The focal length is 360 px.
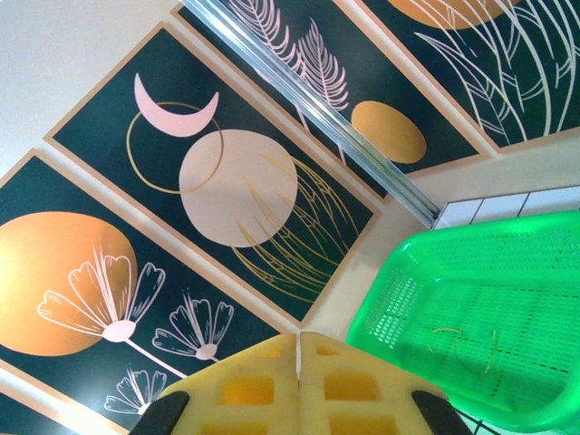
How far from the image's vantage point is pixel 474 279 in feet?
1.980

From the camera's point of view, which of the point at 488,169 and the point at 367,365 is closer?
the point at 367,365

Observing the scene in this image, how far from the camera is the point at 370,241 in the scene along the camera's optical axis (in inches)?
33.46

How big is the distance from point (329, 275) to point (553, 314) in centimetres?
43.4

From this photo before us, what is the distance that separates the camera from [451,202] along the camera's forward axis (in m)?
0.818

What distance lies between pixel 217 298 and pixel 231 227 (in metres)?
0.148

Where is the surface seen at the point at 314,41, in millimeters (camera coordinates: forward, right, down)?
(656, 45, -332)

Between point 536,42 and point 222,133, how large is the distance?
0.546 meters

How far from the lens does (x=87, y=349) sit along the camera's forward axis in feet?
2.135

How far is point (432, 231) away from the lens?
0.628 metres

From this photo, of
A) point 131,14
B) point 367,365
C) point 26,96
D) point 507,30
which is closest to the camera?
point 367,365

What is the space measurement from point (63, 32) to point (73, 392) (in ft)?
2.174

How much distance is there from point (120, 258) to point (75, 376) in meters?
0.224

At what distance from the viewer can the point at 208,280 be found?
729 millimetres

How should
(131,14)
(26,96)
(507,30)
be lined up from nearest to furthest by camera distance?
(507,30), (26,96), (131,14)

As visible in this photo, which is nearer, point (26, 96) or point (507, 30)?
point (507, 30)

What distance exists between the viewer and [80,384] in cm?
64.5

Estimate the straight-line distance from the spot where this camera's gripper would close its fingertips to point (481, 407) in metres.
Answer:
0.367

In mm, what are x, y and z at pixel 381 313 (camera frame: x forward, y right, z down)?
(656, 168, 169)

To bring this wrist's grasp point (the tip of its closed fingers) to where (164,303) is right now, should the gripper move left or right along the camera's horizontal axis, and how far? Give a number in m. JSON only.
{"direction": "left", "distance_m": 0.248}

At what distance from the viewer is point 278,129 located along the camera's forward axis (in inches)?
31.16

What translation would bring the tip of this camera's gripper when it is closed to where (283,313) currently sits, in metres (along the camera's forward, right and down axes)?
(0.682, -0.016, 0.164)

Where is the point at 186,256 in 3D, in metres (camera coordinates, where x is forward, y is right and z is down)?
(0.718, -0.208, 0.070)

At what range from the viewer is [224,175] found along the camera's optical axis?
0.750 m

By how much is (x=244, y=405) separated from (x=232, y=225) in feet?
2.298

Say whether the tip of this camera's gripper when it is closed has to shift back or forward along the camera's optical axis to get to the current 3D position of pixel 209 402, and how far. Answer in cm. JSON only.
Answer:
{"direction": "back", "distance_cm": 3.2}
